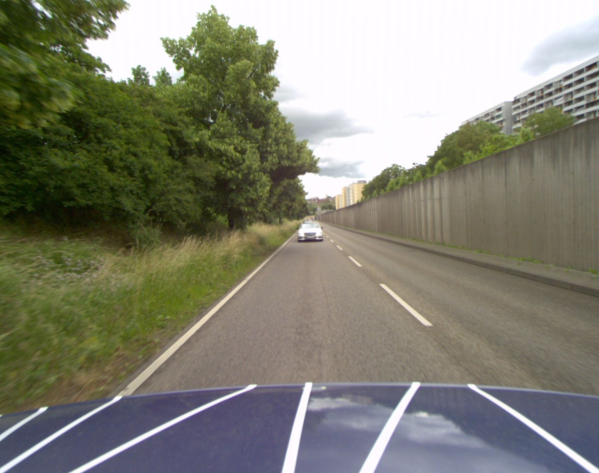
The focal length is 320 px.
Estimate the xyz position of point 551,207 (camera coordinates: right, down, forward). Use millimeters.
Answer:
(6304, -735, 7698)

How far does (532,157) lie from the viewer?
26.9 feet

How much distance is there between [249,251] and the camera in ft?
43.1

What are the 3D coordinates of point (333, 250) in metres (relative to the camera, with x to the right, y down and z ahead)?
(1.86, 0.73, 16.78)

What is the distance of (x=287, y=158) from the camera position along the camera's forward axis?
14.8 meters

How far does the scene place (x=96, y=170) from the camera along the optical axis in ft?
24.2

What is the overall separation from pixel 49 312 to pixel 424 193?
15.9 metres

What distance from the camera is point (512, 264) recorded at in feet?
29.6

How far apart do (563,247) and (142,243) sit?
35.0 ft

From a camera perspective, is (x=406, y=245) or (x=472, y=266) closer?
(x=472, y=266)

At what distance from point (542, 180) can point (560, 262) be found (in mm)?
2081

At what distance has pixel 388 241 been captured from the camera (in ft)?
67.2

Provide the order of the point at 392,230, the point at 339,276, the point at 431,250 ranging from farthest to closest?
the point at 392,230 > the point at 431,250 > the point at 339,276

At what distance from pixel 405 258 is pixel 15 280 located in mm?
11433

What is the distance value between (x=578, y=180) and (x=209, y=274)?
362 inches

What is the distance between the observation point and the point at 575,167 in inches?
270

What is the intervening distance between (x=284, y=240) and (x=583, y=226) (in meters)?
20.0

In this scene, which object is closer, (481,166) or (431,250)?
(481,166)

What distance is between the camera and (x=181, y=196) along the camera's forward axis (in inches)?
434

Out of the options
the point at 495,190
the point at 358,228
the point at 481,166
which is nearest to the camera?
the point at 495,190

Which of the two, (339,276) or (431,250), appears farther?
(431,250)

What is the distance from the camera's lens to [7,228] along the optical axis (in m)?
7.12

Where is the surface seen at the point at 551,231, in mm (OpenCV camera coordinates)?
(6353, -127, 7772)
